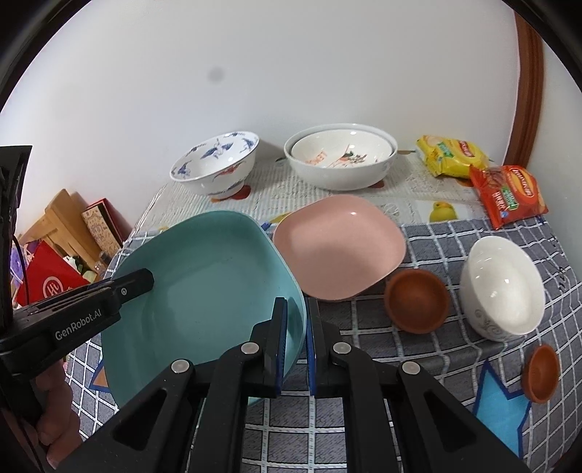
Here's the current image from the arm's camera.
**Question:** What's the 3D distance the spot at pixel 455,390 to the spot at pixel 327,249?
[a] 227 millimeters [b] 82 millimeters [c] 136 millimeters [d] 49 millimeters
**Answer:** [a]

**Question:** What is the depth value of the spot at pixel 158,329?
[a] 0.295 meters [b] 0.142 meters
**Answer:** [b]

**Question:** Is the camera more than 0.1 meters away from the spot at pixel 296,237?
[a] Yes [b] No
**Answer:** [a]

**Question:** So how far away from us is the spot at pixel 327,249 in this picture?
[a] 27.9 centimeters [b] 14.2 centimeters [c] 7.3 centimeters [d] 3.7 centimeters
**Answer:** [a]

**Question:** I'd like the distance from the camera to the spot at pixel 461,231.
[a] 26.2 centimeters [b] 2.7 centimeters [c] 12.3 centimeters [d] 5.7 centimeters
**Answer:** [a]

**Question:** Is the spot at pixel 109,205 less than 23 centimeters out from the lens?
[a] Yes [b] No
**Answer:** [b]

